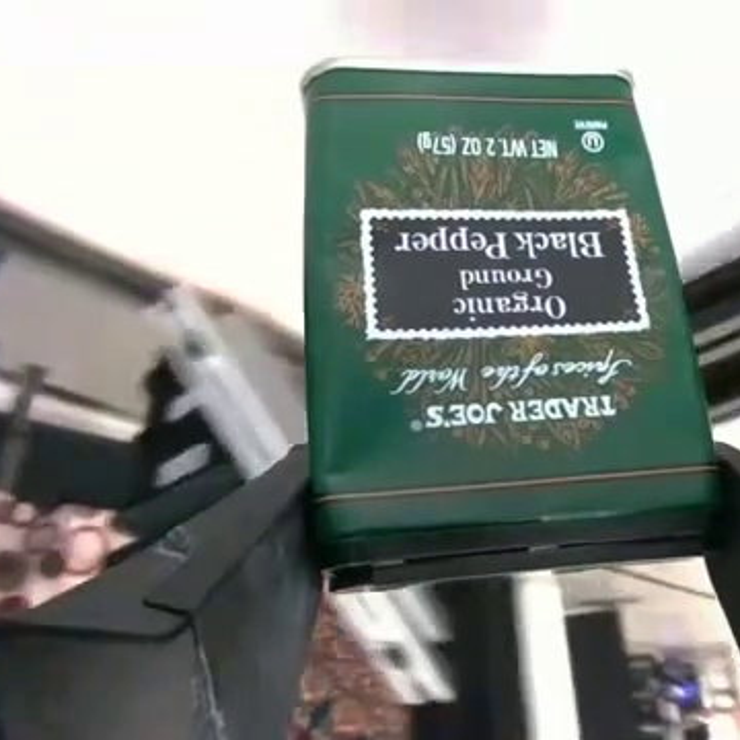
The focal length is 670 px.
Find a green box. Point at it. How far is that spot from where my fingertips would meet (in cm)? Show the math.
Where the fingertips would meet: at (534, 483), depth ~ 10.9 cm
Green box: at (512, 455), depth ~ 9.3 cm
Forward = object depth - fingertip depth = 9.3 - 10.9 = -1.6 cm
Right of the fingertips ~ -0.4 cm
Down from the fingertips ~ -0.7 cm
Distance = sqrt(forward**2 + right**2 + down**2) = sqrt((-1.6)**2 + (-0.4)**2 + (-0.7)**2) = 1.8 cm
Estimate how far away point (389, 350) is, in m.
0.10
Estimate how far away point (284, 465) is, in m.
0.10
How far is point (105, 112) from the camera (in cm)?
16.3
